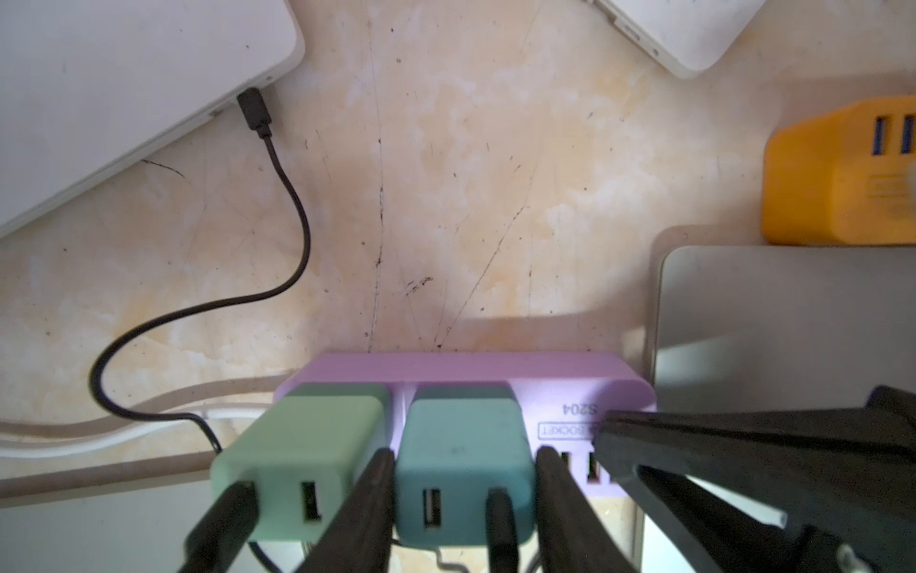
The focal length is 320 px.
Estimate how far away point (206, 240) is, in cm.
16.5
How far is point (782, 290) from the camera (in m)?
0.138
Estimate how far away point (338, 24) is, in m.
0.149
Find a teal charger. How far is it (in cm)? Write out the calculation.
Location: (465, 450)
Edges: (396, 466), (533, 465)
Size in the image = √((533 − 396)² + (466 − 465)²) = 137 px
Actual size ≈ 3.8 cm
Depth = focal length × actual size ÷ size in the image = 320 × 3.8 ÷ 137 = 8.9 cm
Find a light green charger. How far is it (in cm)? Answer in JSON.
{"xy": [303, 452], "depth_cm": 9.3}
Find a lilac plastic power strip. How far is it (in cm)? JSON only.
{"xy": [567, 387], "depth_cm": 13.0}
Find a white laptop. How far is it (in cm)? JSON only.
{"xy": [119, 72], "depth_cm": 14.4}
